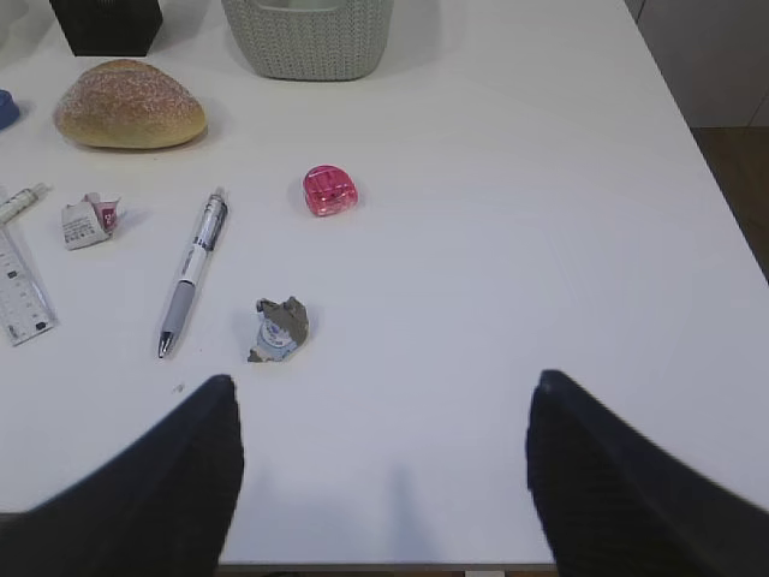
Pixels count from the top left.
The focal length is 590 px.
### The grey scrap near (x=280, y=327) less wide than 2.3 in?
yes

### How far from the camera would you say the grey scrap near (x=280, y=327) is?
0.364 m

